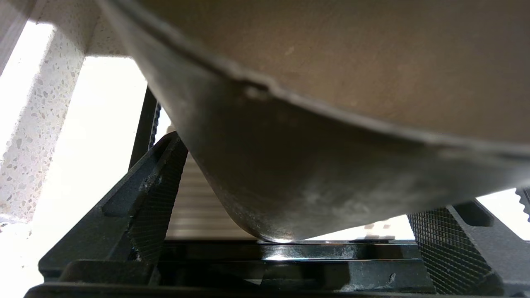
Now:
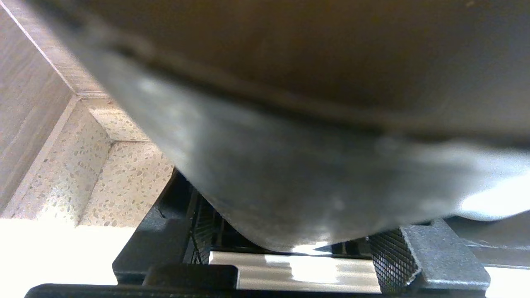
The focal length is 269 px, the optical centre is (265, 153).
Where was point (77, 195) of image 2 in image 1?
[75, 25]
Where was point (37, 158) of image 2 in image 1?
out of view
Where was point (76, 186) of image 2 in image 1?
[73, 17]
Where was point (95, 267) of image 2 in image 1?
[98, 82]
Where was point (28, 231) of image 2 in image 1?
[43, 32]
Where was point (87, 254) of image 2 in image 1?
[90, 74]
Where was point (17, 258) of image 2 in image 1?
[39, 49]
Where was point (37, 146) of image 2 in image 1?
out of view
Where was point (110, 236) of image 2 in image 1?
[107, 62]
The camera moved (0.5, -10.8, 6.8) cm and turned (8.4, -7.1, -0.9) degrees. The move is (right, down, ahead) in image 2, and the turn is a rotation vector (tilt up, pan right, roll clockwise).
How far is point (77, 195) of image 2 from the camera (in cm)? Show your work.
In image 1: (75, 25)
Lens distortion: small
Without the rotation = (75, 25) rotated by (-8.4, 7.1, 0.9) degrees = (131, 75)
Parallax in y = 75 - 195 = -120 px
Pixels from centre = 75 - 153 = -78 px
Depth = (focal length * move down - pixels from centre * move ahead) / parallax = (269 * (-10.8) - (-78) * 6.8) / (-120) = (-2905.2 - (-530.4)) / (-120) = -2374.8 / (-120) = 19.8 cm
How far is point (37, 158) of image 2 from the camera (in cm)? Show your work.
In image 1: out of view, so can't triangulate
Depth by eye ~ 17.9 cm
